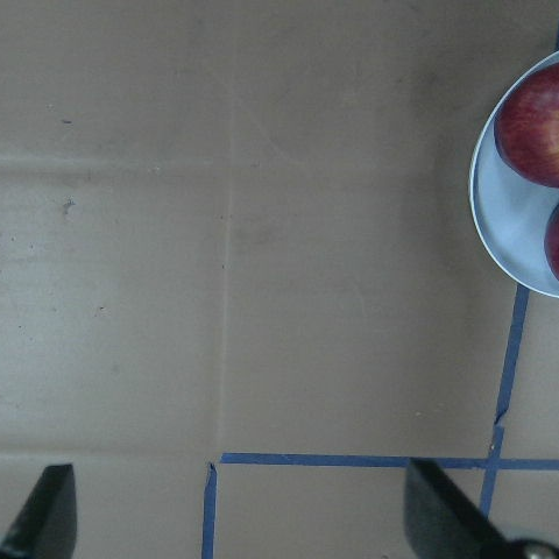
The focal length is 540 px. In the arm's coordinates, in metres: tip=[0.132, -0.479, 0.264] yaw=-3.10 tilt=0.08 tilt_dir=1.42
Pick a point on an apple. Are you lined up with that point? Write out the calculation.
Apple: pixel (532, 117)
Spot straight below the gripper: (218, 295)
Gap right in the image ≈ 0.194 m
Gap up in the image ≈ 0.123 m
Image right, in the arm's axes = (cos(yaw), sin(yaw)) = (cos(-3.10), sin(-3.10)) = (-0.999, -0.042)
Image up, in the arm's axes = (-sin(yaw), cos(yaw)) = (0.042, -0.999)
Move = gap right * image right + gap up * image up = 0.194 * (-0.999, -0.042) + 0.123 * (0.042, -0.999) = (-0.189, -0.131) m
Target = tip + move = (0.132, -0.479) + (-0.189, -0.131) = (-0.057, -0.610) m
Length of the move = sqrt((-0.189)^2 + (-0.131)^2) = 0.230 m
Lined up (within 0.02 m)? 0.230 >= 0.02, so no
